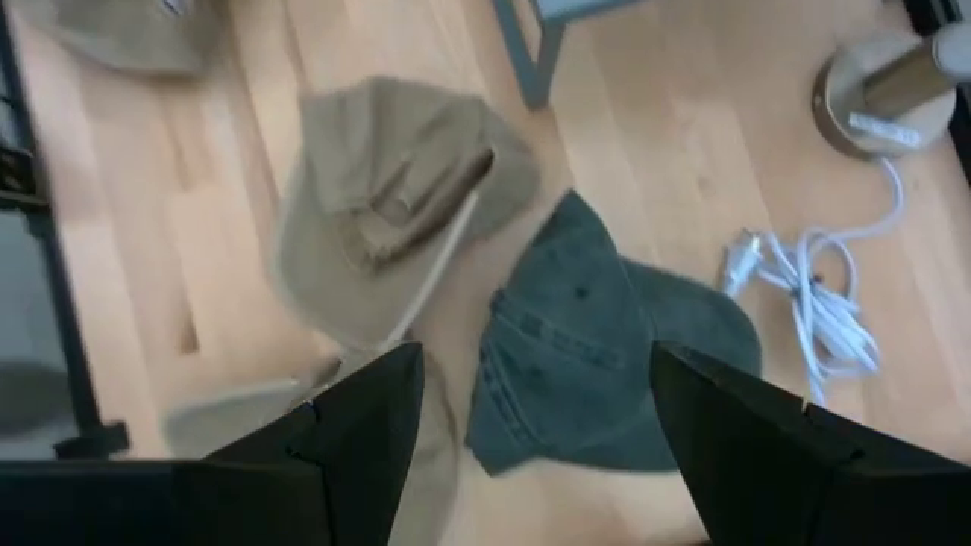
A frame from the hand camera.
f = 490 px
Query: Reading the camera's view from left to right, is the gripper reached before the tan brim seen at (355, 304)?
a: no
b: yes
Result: a
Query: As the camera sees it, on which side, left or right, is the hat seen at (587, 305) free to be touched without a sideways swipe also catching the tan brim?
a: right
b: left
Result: a
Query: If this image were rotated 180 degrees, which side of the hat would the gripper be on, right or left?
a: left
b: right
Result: b
